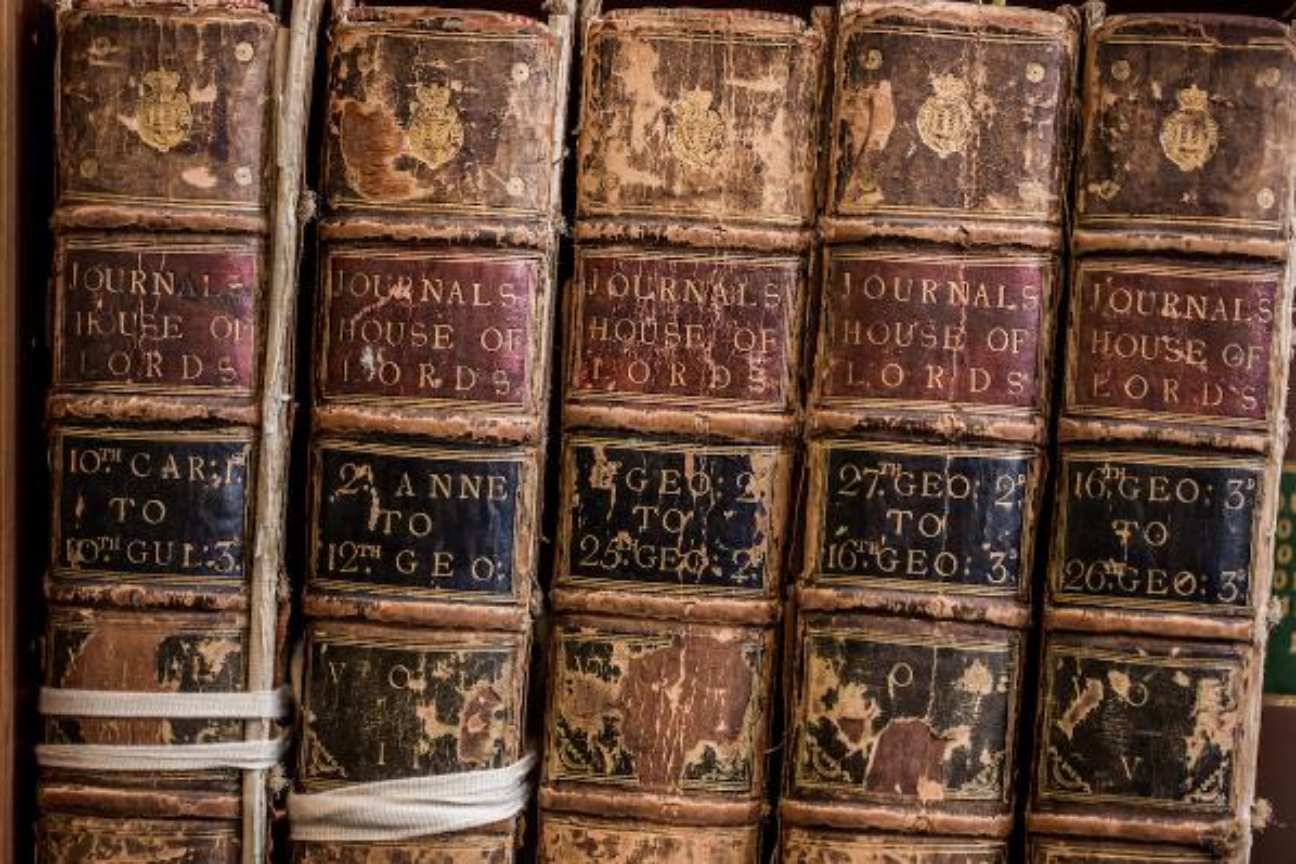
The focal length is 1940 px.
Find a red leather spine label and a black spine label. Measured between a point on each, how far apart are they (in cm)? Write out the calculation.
Red leather spine label: pixel (932, 330), depth ≈ 61.0 cm
Black spine label: pixel (417, 520), depth ≈ 61.6 cm
Offset across the image ≈ 17.4 cm
Depth offset = 61.6 - 61.0 = 0.6 cm
Straight-line distance = √(offset across the image² + depth offset²) = √(17.4² + 0.6²) = 17.4 cm
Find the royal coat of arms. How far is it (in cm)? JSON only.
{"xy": [434, 126], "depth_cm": 61.2}
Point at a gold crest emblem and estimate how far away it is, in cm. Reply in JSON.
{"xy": [1190, 131], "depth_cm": 60.5}
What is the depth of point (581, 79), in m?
0.62
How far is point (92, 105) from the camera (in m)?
0.61
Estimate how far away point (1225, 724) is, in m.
0.61
